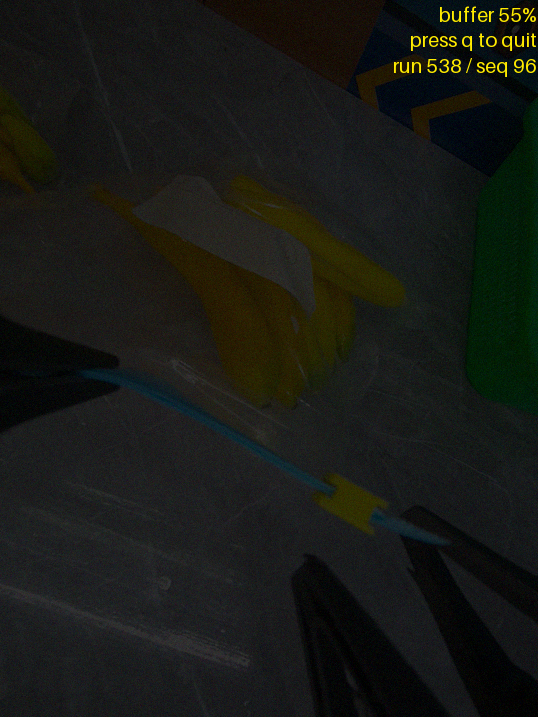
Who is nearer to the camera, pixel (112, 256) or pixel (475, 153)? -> pixel (112, 256)
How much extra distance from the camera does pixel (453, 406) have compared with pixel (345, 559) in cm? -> around 6.8 centimeters
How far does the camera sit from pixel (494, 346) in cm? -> around 28.4 centimeters
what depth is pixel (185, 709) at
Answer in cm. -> around 19.0 centimeters
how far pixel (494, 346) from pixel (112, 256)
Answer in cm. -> around 33.9 centimeters
